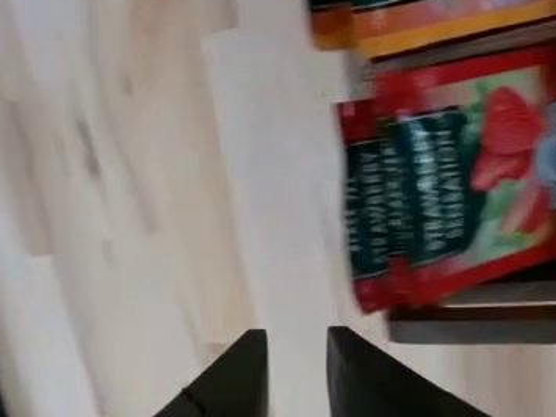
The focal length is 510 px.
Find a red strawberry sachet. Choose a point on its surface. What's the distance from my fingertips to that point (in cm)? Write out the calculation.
Where the fingertips would meet: pixel (300, 354), depth: about 11.0 cm
Red strawberry sachet: pixel (486, 118), depth: about 14.2 cm
Forward = object depth - fingertip depth = 14.2 - 11.0 = 3.2 cm
Right of the fingertips: about 5.5 cm
Down from the fingertips: about -6.0 cm
Total distance = sqrt(forward^2 + right^2 + down^2) = sqrt(3.2^2 + 5.5^2 + (-6.0)^2) = 8.7 cm
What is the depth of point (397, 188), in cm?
14.6
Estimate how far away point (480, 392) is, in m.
0.218
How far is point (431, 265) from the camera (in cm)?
15.2
